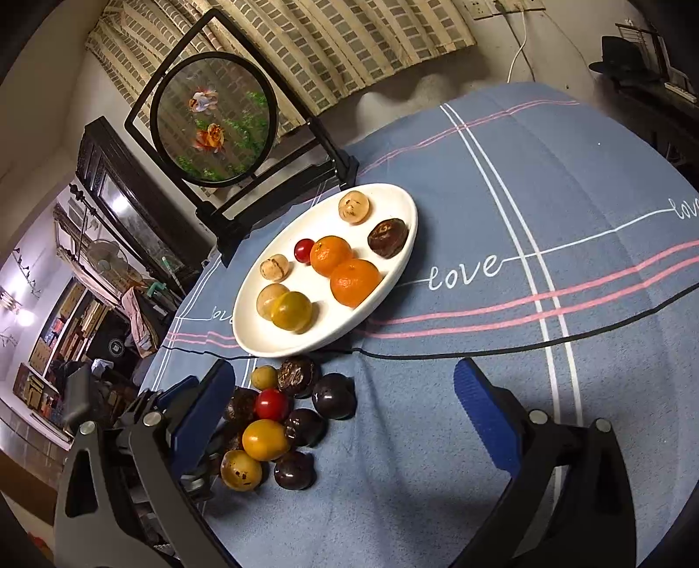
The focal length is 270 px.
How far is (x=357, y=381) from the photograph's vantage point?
0.632 ft

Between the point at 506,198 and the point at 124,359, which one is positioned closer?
the point at 506,198

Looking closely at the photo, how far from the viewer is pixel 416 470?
12.9 cm

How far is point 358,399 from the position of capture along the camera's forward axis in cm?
18.6

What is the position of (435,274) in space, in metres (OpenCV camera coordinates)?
(0.077, -0.010, 0.222)

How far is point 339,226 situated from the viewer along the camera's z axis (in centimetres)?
36.5

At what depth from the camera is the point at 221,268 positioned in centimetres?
58.9

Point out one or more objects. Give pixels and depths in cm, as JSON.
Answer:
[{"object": "black-framed round goldfish screen", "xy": [216, 116], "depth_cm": 39.7}, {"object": "yellow-green citrus", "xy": [292, 311], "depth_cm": 25.4}, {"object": "white oval plate", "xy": [393, 280], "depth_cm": 21.0}, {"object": "red tomato", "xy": [272, 404], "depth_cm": 20.9}, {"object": "blue striped tablecloth", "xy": [546, 219], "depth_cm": 17.3}]

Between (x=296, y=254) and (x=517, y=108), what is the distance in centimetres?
41.3

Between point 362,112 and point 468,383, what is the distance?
111.0 centimetres

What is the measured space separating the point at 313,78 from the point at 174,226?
4.100 feet

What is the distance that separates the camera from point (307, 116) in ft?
1.301

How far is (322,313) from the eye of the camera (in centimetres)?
27.2

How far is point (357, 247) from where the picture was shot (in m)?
0.309

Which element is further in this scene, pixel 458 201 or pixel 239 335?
pixel 239 335

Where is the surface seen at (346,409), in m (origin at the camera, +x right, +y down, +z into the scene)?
(0.000, 0.089, 0.180)

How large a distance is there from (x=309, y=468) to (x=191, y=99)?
1.977 ft

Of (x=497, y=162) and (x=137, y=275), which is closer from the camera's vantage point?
(x=497, y=162)
